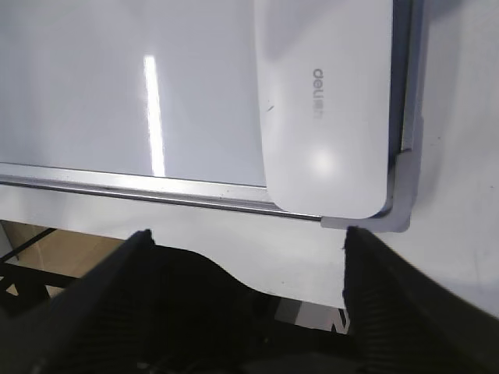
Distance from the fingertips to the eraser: 9.2 cm.
